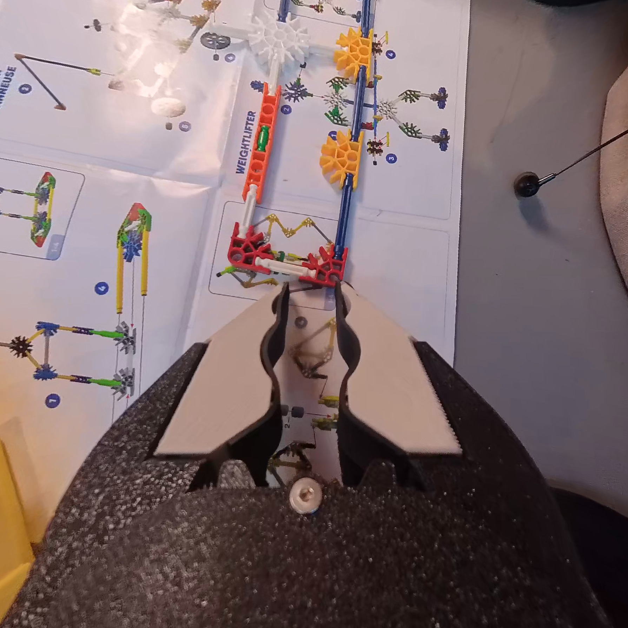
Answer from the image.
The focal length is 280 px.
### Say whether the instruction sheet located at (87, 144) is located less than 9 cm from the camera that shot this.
no

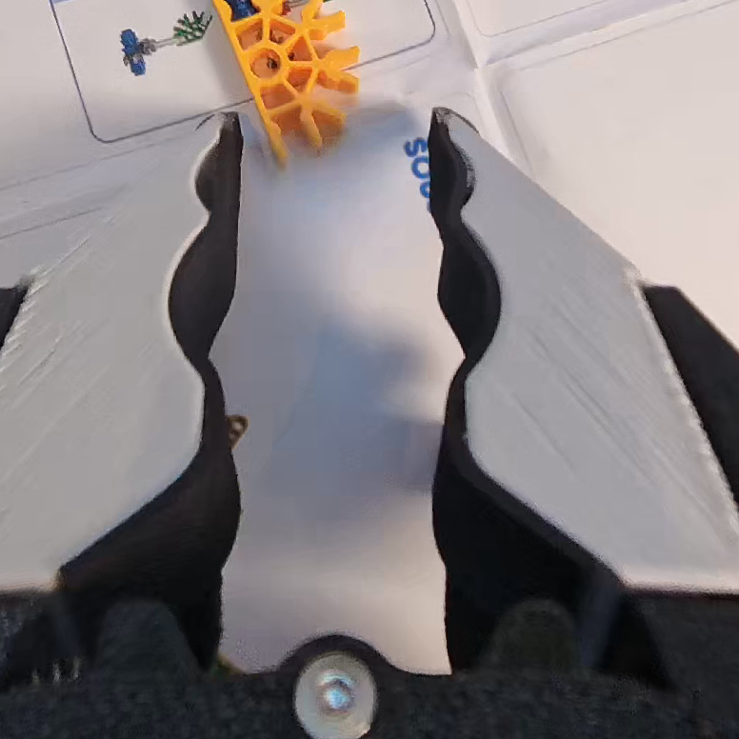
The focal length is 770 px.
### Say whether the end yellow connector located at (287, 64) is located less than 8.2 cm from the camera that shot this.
no

